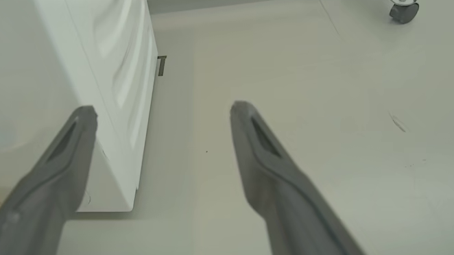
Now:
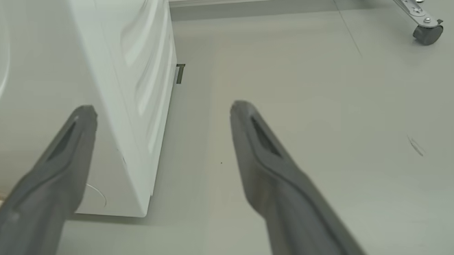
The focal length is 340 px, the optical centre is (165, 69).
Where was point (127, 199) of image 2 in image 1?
[111, 195]
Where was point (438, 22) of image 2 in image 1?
[414, 0]
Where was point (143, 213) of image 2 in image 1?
[129, 207]
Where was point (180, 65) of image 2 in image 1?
[161, 57]
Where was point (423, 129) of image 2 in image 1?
[404, 105]
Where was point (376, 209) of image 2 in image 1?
[361, 187]
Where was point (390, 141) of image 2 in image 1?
[372, 119]
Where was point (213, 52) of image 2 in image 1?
[194, 43]
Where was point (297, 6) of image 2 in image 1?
out of view
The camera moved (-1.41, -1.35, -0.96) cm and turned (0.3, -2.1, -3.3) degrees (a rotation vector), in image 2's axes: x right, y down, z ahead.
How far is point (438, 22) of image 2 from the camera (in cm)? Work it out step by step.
In image 1: (414, 0)
Lens distortion: too large to triangulate
Depth by eye ≈ 76.5 cm
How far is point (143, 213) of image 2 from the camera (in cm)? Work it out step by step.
In image 1: (129, 207)
Lens distortion: small
With the camera's turn undone = (129, 207) rotated by (-0.3, 2.1, 3.3) degrees = (134, 207)
Parallax in x = 134 − 143 = -9 px, too small to triangulate
Depth by eye ≈ 52.6 cm
